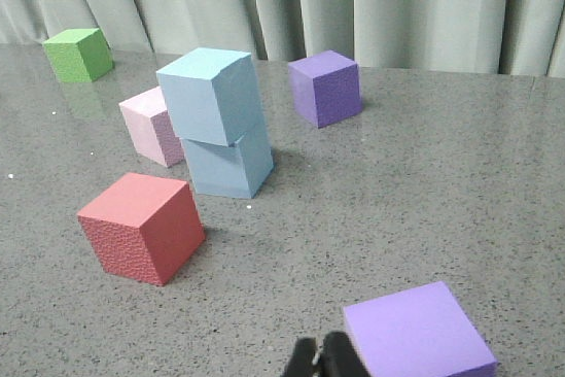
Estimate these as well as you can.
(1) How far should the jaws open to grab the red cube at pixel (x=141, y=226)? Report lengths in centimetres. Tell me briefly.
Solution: Maybe 9.1 cm.
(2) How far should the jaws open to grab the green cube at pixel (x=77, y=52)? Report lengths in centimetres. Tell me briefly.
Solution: Maybe 8.8 cm.
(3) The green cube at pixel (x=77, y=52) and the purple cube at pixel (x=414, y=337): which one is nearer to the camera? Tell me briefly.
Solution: the purple cube
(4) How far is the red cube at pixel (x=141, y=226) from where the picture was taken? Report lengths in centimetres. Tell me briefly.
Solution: It's 36.7 cm away.
